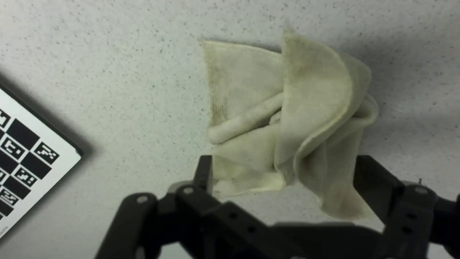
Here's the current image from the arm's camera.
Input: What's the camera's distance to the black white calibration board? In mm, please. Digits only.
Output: 304
